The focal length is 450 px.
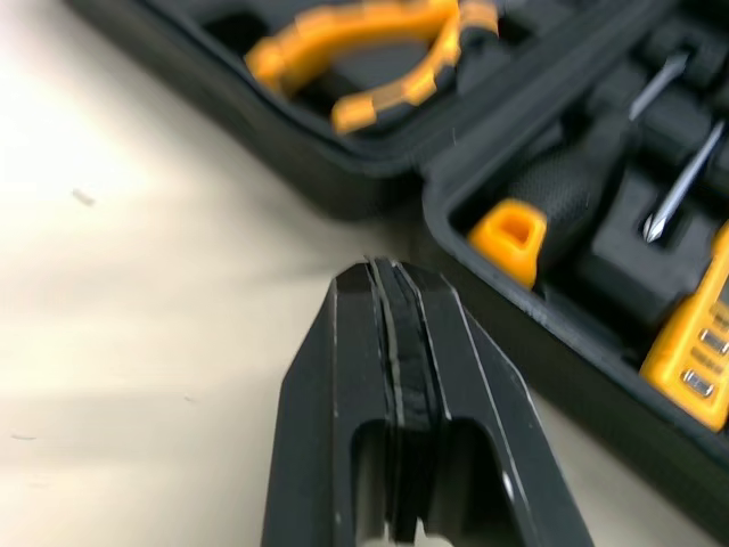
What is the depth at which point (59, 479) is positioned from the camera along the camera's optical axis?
0.287 ft

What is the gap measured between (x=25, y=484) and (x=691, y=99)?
0.730ft

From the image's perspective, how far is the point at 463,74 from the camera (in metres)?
0.142

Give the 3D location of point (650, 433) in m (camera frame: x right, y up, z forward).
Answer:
(0.059, -0.034, 0.092)

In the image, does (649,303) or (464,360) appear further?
(649,303)

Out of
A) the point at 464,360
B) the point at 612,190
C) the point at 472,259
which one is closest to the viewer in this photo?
the point at 464,360

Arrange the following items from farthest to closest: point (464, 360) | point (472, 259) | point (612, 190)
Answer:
point (612, 190)
point (472, 259)
point (464, 360)

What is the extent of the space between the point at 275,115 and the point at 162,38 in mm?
54

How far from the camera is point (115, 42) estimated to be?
15.7cm

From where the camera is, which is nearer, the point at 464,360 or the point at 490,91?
the point at 464,360

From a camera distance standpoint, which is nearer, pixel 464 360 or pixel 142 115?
pixel 464 360

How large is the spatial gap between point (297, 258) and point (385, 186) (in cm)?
3.0

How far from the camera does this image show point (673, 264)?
4.57 inches

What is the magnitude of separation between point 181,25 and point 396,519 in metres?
0.150

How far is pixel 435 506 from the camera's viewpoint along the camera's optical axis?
6.3 centimetres

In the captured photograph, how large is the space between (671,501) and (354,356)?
0.091 m

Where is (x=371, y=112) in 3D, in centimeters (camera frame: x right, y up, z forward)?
(0.2, 4.5, 12.7)

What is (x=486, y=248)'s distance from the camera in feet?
0.362

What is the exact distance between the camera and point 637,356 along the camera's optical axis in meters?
0.113

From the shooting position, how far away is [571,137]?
138 millimetres

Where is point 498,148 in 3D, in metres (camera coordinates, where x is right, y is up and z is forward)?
(0.036, 0.033, 0.121)

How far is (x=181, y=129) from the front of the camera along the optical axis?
0.140 metres

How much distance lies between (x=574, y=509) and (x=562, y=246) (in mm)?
81
